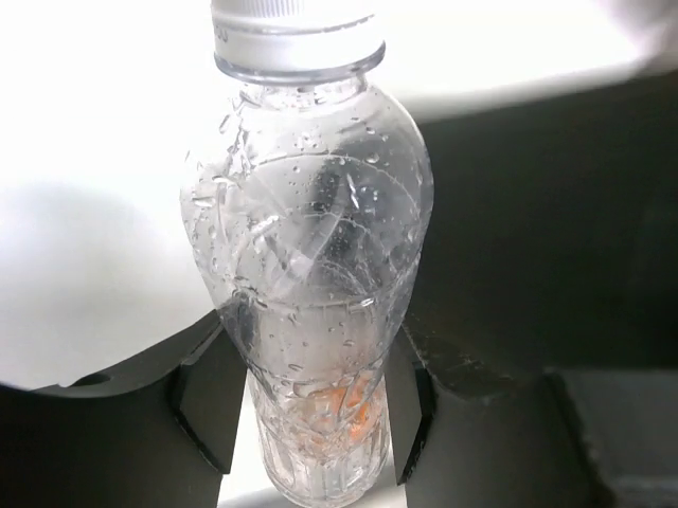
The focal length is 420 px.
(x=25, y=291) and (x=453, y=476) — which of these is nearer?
(x=453, y=476)

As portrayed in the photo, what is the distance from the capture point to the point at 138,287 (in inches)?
12.10

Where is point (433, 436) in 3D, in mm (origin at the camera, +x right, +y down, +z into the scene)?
(16, 28, 64)

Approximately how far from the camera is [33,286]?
270 millimetres

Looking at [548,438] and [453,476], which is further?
[453,476]

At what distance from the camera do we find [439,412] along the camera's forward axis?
2.42 inches

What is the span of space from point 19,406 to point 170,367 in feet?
0.137

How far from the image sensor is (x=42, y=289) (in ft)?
0.896

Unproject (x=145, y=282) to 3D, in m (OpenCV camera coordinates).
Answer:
(-0.139, 0.018, 0.310)

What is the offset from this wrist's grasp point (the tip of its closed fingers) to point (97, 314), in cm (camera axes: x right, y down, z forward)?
(-16.1, 2.4, 14.6)

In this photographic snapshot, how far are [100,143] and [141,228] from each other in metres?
0.063

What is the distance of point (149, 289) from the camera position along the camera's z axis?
0.312 m

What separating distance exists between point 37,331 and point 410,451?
0.287 meters

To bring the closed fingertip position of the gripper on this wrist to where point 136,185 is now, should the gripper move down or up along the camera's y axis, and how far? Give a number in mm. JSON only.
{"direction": "up", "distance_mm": 68}

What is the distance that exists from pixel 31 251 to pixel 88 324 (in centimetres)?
6.2

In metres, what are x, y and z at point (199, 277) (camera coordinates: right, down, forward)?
(-0.105, 0.016, 0.332)

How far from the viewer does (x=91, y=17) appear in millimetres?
260

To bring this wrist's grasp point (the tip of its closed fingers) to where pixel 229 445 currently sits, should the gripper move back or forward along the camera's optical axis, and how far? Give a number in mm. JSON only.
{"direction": "back", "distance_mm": 41}

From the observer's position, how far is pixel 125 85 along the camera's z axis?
27.8 cm

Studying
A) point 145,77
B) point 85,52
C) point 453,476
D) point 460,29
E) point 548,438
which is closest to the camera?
point 548,438

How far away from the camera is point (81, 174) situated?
0.897 feet

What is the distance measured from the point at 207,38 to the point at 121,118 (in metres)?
0.086

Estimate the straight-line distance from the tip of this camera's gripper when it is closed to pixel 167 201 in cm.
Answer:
20.5

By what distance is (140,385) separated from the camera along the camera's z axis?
0.070 meters

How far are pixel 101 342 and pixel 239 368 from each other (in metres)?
0.227

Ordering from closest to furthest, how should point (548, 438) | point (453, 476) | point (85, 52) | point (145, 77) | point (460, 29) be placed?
point (548, 438)
point (453, 476)
point (85, 52)
point (145, 77)
point (460, 29)

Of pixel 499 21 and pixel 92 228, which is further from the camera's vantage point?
pixel 499 21
